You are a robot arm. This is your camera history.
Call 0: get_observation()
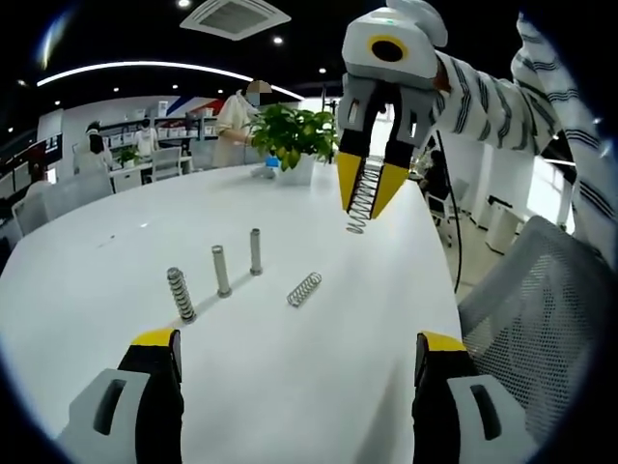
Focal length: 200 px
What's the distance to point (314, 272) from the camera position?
Along the camera's viewing axis, point (314, 272) is 258 mm out.
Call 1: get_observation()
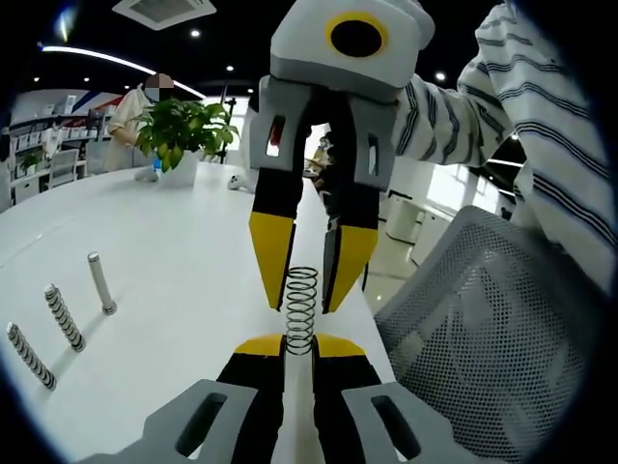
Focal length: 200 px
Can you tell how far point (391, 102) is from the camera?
The camera sees point (391, 102) at a depth of 98 mm.
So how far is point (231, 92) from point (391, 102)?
Straight-line distance, point (231, 92) to point (391, 102): 6029 mm.
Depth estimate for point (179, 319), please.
Relative to the camera, point (179, 319) sits at a depth of 147 mm.
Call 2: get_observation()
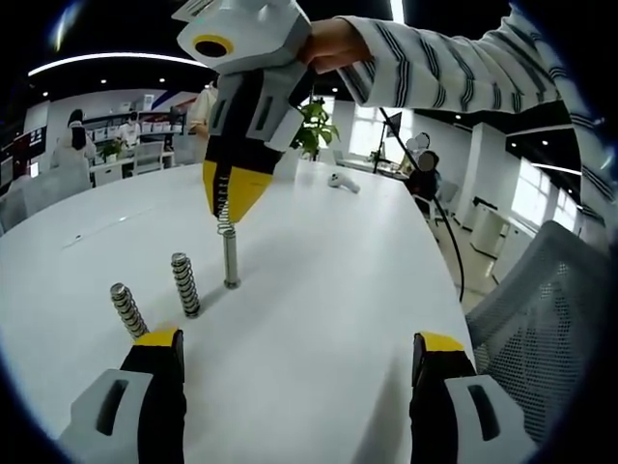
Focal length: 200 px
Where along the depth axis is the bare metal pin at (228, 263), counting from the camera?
The photo places the bare metal pin at (228, 263) at a depth of 182 mm.
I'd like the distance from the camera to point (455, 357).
Point (455, 357) sits 62 mm from the camera.
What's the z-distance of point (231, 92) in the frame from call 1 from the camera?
Relative to the camera, point (231, 92) in the frame from call 1 sits at a depth of 4201 mm.
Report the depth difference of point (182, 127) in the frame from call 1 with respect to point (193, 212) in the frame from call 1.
The camera's distance to point (182, 127) in the frame from call 1 is greater than its distance to point (193, 212) in the frame from call 1 by 70 mm.
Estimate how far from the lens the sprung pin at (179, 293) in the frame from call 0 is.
Seen from the camera, the sprung pin at (179, 293) in the frame from call 0 lies at a depth of 149 mm.
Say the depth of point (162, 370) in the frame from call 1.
Along the camera's viewing axis, point (162, 370) in the frame from call 1 is 96 mm out.
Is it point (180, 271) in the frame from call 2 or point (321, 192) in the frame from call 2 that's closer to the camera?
Out of point (180, 271) in the frame from call 2 and point (321, 192) in the frame from call 2, closest to the camera is point (180, 271) in the frame from call 2.
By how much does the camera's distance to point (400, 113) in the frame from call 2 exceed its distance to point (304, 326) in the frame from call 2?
Seen from the camera, point (400, 113) in the frame from call 2 lies further off than point (304, 326) in the frame from call 2 by about 1970 mm.
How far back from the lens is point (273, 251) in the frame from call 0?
Seen from the camera, point (273, 251) in the frame from call 0 lies at a depth of 306 mm.
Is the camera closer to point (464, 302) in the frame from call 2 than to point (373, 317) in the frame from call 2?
no
